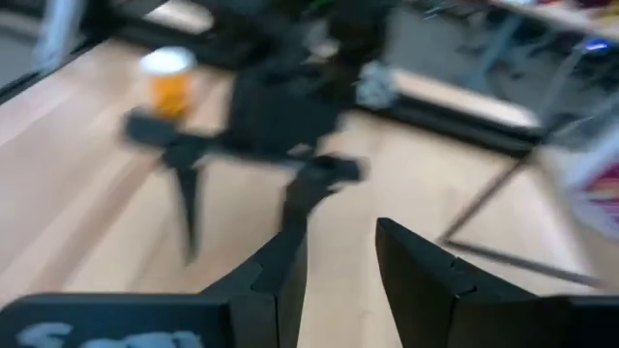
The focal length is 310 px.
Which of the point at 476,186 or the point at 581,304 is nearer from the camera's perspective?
the point at 581,304

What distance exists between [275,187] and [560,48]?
403.4 centimetres

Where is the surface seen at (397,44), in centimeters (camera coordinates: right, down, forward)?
(80.9, -121.4, 288.4)

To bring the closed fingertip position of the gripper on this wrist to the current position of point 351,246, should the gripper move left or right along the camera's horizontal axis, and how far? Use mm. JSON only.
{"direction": "right", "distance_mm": 30}

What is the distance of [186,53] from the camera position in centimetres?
45.7

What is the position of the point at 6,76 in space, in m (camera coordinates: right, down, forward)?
(-0.356, -0.115, 0.361)

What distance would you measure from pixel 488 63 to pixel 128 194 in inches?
107.83

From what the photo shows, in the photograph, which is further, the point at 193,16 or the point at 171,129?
the point at 193,16

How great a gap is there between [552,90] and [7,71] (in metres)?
3.716

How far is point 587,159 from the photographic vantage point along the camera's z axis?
0.192 m

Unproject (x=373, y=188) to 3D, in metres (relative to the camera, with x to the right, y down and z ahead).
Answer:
(0.076, 0.015, 0.376)

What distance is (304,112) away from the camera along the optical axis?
197 mm

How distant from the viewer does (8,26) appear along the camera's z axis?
43.1 centimetres

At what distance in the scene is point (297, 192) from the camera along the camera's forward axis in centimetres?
26.3

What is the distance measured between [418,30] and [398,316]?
12.259ft

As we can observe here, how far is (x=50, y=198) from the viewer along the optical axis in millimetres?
275

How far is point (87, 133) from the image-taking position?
0.334 meters

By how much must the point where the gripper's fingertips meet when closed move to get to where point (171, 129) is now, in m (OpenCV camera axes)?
(-0.098, -0.048, 0.087)

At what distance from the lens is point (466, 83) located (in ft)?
8.572

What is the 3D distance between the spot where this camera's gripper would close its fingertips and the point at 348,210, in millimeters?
238

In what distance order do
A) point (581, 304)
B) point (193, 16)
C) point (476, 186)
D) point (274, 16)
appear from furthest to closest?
1. point (193, 16)
2. point (476, 186)
3. point (274, 16)
4. point (581, 304)

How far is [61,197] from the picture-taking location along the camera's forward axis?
278 millimetres

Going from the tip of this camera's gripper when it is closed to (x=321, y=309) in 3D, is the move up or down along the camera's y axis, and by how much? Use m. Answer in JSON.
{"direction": "down", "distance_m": 0.095}

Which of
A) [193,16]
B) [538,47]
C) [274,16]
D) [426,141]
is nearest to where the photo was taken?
[274,16]

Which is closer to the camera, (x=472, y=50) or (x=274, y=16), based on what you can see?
(x=274, y=16)

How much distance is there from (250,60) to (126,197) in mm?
184

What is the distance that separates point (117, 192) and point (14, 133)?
0.132m
